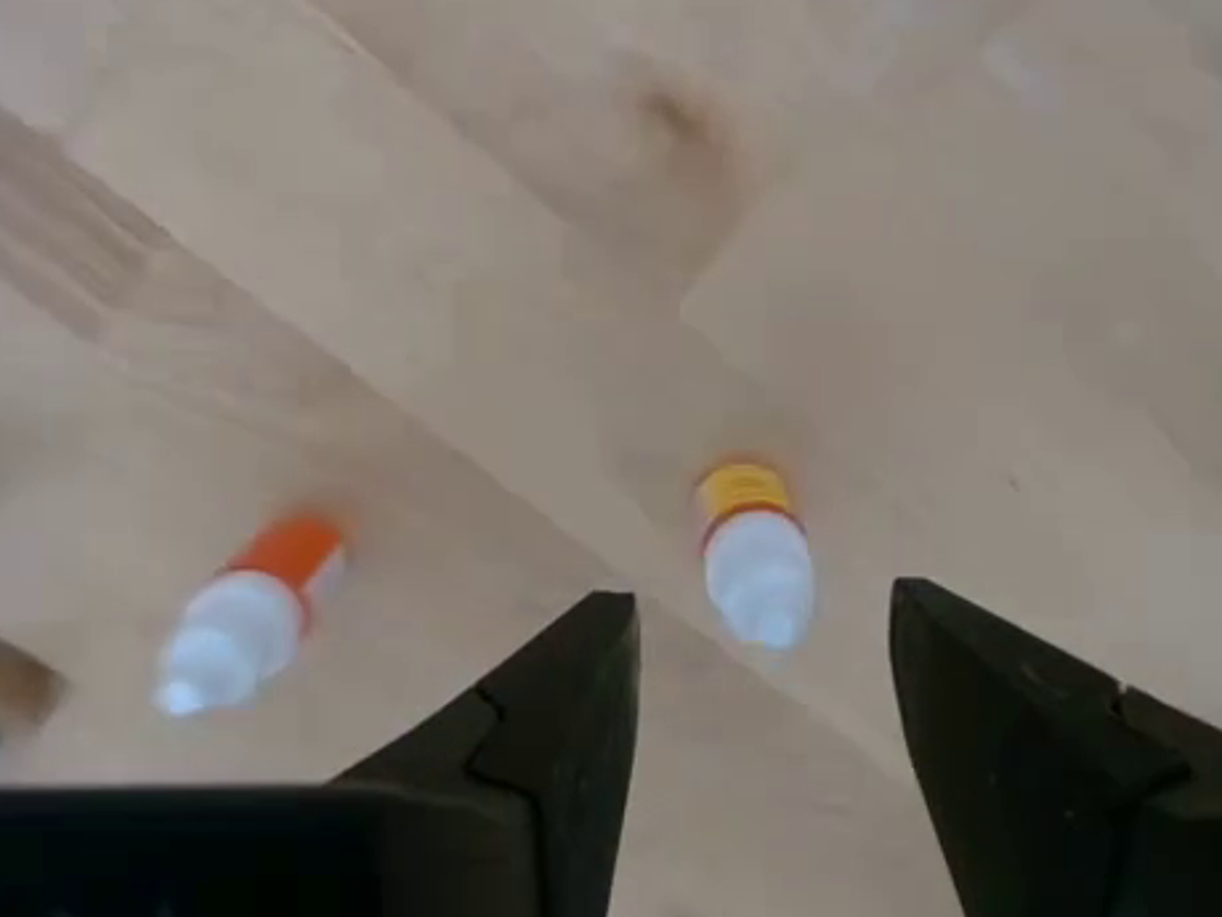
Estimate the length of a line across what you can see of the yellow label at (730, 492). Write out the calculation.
Real span: about 1.7 cm
Opposite edges: (698, 497), (782, 485)
Span in the image = sqrt((782 - 698)^2 + (497 - 485)^2) = 85 px
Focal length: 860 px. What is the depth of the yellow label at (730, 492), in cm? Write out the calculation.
Depth = focal length * real span / span in the image = 860 * 1.7 / 85 = 17.2 cm
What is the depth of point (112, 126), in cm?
14.4
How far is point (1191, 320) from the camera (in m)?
0.166
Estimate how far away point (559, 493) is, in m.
0.171
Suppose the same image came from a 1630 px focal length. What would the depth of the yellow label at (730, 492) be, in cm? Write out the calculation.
Depth = focal length * real span / span in the image = 1630 * 1.7 / 85 = 32.6 cm
